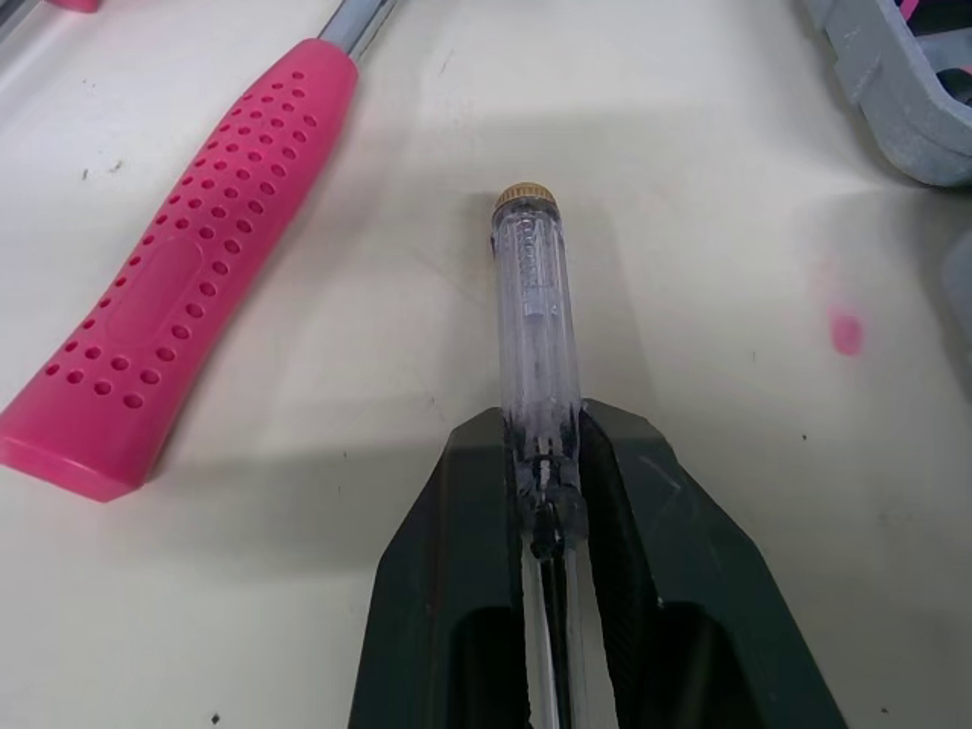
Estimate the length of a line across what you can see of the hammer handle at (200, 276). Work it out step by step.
Actual size ≈ 10.2 cm
Edge pixels: (47, 481), (358, 67)
Apparent size = √((358 − 47)² + (481 − 67)²) = 518 px
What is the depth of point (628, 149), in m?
0.129
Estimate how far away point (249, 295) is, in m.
0.114
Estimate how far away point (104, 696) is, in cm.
8.8
